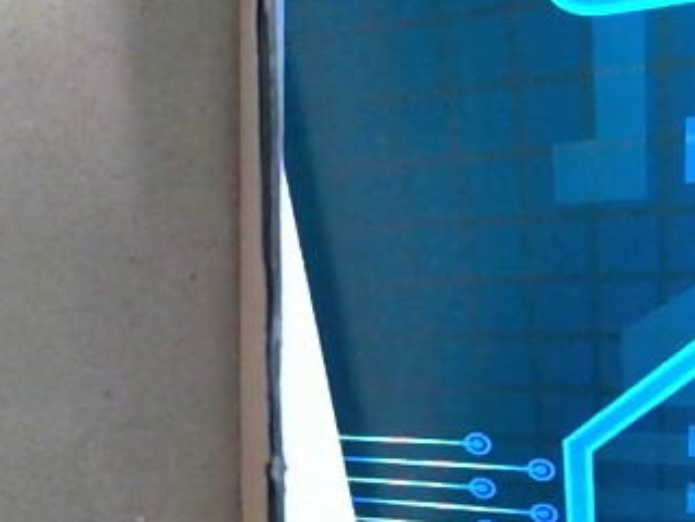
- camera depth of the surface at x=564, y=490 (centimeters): 55.8
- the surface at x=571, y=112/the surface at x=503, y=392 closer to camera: surface at x=571, y=112
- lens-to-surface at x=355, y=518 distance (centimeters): 62.2
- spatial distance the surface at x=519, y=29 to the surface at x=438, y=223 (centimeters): 11.4
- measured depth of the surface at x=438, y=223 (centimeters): 50.4
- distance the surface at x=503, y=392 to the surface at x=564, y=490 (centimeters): 8.2
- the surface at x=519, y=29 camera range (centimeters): 44.8
